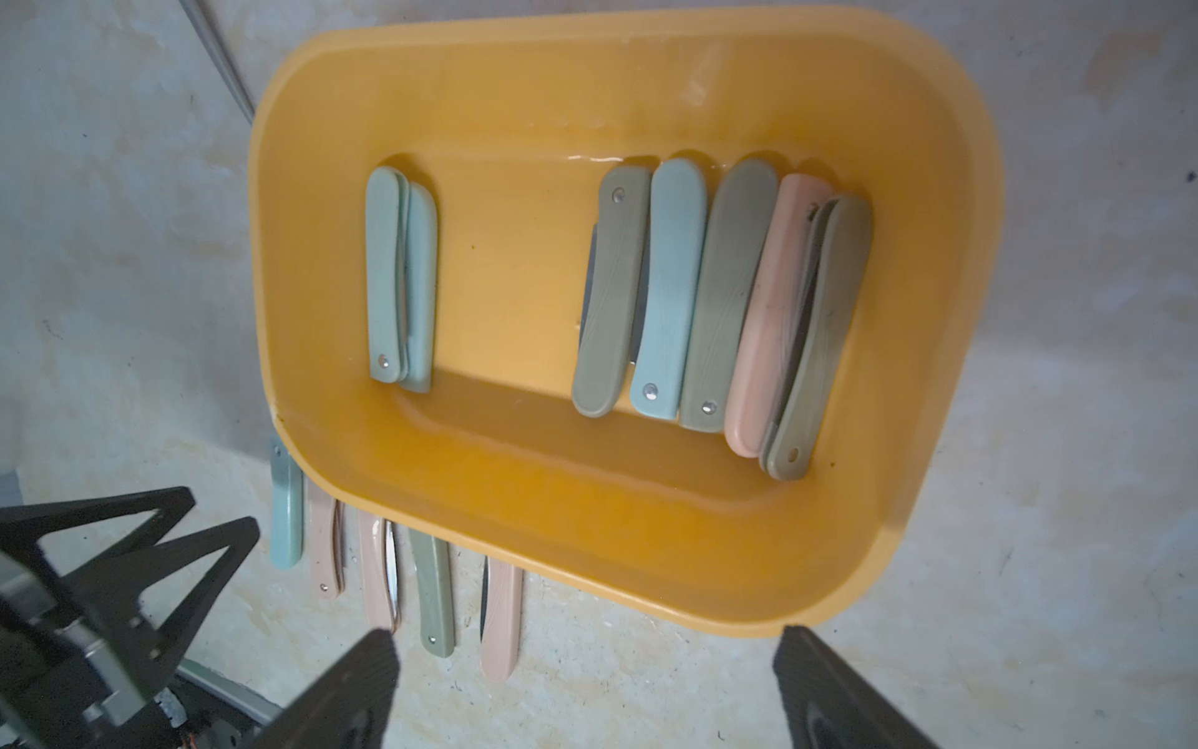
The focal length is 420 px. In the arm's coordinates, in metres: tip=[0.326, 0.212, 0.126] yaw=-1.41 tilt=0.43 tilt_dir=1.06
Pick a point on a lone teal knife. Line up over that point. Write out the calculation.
Lone teal knife: at (397, 279)
Where the gripper would land: (673, 459)
Offset right in the picture: about -0.133 m
Offset up in the picture: about 0.076 m
Picture right, in the arm's axes = (cos(yaw), sin(yaw)) = (cos(-1.41), sin(-1.41)) = (0.160, -0.987)
Picture up, in the arm's axes = (-sin(yaw), cos(yaw)) = (0.987, 0.160)
Move = offset right * picture right + offset up * picture up = -0.133 * (0.160, -0.987) + 0.076 * (0.987, 0.160) = (0.054, 0.143) m
Goal = tip + move = (0.326, 0.212) + (0.054, 0.143) = (0.380, 0.355) m
Distance to move = sqrt(0.054^2 + 0.143^2) = 0.153 m
Lined up already (within 0.02 m)? 0.153 >= 0.02, so no
